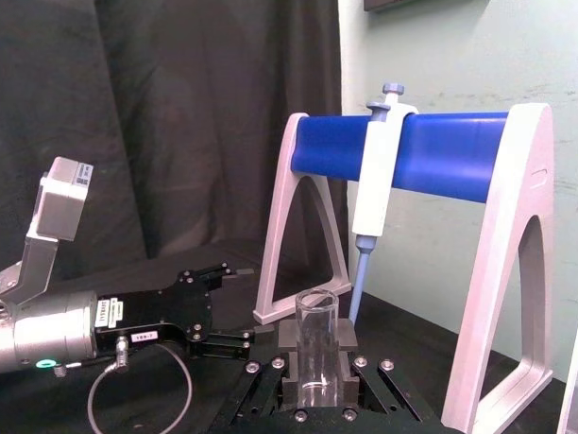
Prompt: Find the real distance, not the image one, between the point at (128, 283) and the point at (381, 26). In centimetres, please. Number only.
Response: 70.8

Prompt: In this picture, how far from the camera is the point at (40, 329), in centimetres? Number only.
Response: 28.5

Prompt: how far away is the point at (45, 58) from the camera in this shot
In centimetres, please. Number only.
Response: 57.6

Prompt: I need to know: is the point at (128, 283) over 100 cm from the camera? Yes or no?
Response: No

Prompt: Guess how far the point at (381, 26) is from the lens. In centimetres, please. Number only.
Response: 77.1

Prompt: I need to know which of the point at (83, 105) and the point at (278, 28) is farther from the camera.
Response: point at (278, 28)

